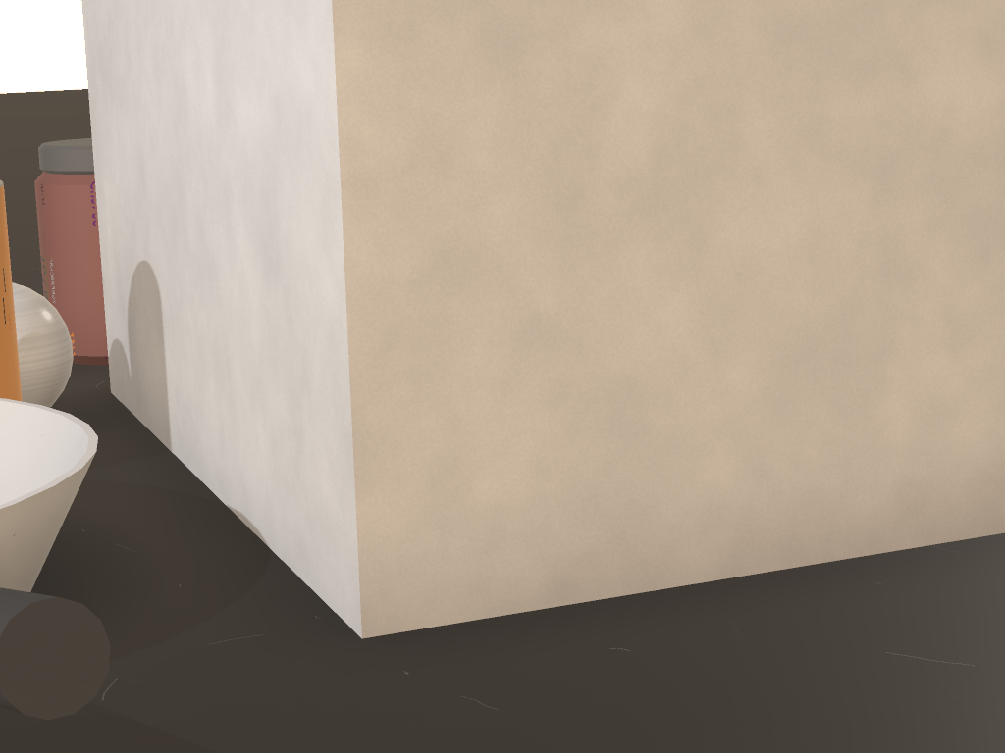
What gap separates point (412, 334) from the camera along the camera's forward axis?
0.506 metres

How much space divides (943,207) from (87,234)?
0.511 meters

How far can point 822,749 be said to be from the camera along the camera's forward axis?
429 mm

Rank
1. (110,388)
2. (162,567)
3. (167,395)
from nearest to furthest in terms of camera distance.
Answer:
(162,567) < (167,395) < (110,388)

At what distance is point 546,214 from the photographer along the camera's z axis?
51.6 cm

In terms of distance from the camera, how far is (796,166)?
54.5cm

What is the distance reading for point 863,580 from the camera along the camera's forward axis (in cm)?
55.5

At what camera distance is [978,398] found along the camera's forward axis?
58.7cm

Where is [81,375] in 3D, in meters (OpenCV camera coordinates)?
(-0.219, -0.001, 0.926)

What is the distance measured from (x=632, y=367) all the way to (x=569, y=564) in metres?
0.063

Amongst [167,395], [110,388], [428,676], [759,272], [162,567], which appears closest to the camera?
[428,676]

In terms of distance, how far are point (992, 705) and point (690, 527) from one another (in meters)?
0.125

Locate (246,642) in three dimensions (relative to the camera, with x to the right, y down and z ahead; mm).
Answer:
(-74, 77, 516)

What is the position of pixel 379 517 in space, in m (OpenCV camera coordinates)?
(-0.036, 0.041, 0.512)

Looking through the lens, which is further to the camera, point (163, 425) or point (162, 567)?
point (163, 425)

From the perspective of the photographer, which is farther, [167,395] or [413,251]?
[167,395]

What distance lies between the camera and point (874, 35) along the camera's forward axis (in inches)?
21.57

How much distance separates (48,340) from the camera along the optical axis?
2.576 feet

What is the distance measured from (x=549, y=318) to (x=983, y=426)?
6.49 inches

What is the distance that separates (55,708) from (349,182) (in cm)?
20.9

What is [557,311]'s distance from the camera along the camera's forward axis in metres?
0.523

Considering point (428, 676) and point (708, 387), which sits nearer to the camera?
point (428, 676)

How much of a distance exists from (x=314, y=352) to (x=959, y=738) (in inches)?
8.54
